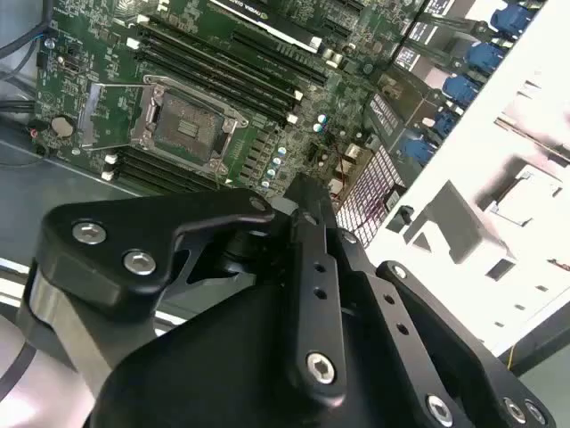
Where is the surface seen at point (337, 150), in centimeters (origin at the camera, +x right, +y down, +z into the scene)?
(5.3, -6.1, 34.7)

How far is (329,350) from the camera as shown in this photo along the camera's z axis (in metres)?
0.067

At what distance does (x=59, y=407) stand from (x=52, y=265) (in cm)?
42.8

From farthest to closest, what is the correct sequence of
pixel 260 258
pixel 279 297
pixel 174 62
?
pixel 174 62, pixel 260 258, pixel 279 297

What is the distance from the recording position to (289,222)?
12.1cm

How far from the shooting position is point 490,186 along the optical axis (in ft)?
1.246

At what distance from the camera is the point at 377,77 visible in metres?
0.309

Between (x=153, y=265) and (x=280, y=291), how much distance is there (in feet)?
0.108

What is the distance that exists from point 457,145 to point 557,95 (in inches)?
9.00

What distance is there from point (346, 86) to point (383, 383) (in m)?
0.292

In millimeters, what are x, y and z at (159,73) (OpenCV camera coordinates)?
(-113, -126, 319)

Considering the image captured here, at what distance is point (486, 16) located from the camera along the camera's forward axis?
289 millimetres

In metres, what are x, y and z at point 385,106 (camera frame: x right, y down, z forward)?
(0.079, -0.082, 0.275)

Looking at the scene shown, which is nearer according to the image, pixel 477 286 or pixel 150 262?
pixel 150 262

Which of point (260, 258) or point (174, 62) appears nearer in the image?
point (260, 258)

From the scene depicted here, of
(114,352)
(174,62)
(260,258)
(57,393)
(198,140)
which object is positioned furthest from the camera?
(57,393)

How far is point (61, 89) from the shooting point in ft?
1.083

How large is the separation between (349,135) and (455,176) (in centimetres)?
13.0

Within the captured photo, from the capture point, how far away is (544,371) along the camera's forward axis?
5.647 ft

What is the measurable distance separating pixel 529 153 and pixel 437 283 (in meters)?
0.193

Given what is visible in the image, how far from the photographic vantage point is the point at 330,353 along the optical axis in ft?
0.217

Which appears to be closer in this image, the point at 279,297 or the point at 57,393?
the point at 279,297

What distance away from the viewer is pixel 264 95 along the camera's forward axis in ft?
1.067
